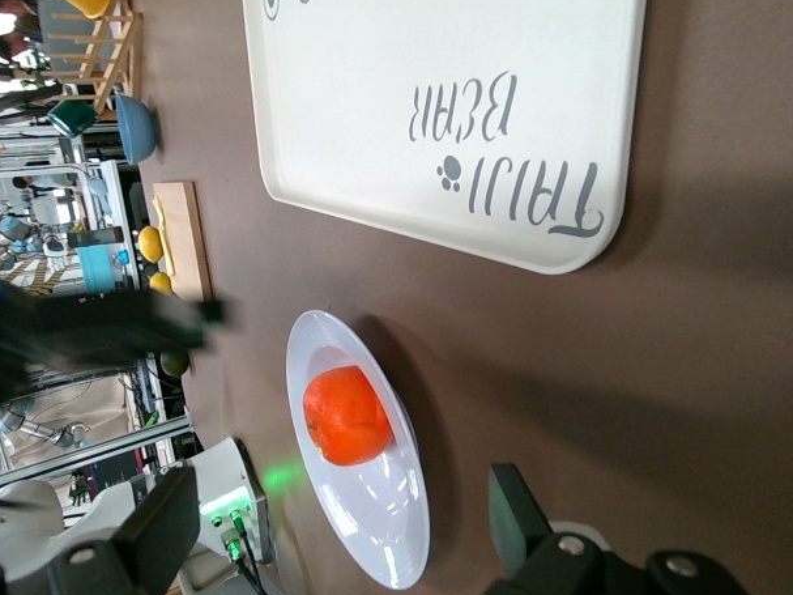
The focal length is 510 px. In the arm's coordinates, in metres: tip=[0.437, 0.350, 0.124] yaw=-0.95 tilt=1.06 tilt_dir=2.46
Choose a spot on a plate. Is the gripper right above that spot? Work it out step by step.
Plate: pixel (372, 501)
Where the gripper would land: (594, 372)
Gap right in the picture ≈ -0.176 m
Gap up in the picture ≈ -0.205 m
Picture right, in the arm's axes = (cos(yaw), sin(yaw)) = (cos(-0.95), sin(-0.95)) = (0.582, -0.813)
Picture up, in the arm's axes = (-sin(yaw), cos(yaw)) = (0.813, 0.582)
Move = gap right × picture right + gap up × picture up = -0.176 × (0.582, -0.813) + (-0.205) × (0.813, 0.582) = (-0.269, 0.024) m
Target = tip + move = (0.437, 0.350) + (-0.269, 0.024) = (0.168, 0.374) m
Distance to move = √((-0.269)² + 0.024²) = 0.270 m
Lined up (within 0.02 m)? 0.270 ≥ 0.02, so no
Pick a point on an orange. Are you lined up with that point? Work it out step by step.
Orange: pixel (346, 423)
Where the gripper would land: (594, 372)
Gap right in the picture ≈ -0.156 m
Gap up in the picture ≈ -0.103 m
Picture right, in the arm's axes = (cos(yaw), sin(yaw)) = (cos(-0.95), sin(-0.95)) = (0.582, -0.813)
Picture up, in the arm's axes = (-sin(yaw), cos(yaw)) = (0.813, 0.582)
Move = gap right × picture right + gap up × picture up = -0.156 × (0.582, -0.813) + (-0.103) × (0.813, 0.582) = (-0.175, 0.067) m
Target = tip + move = (0.437, 0.350) + (-0.175, 0.067) = (0.262, 0.417) m
Distance to move = √((-0.175)² + 0.067²) = 0.187 m
Lined up (within 0.02 m)? 0.187 ≥ 0.02, so no
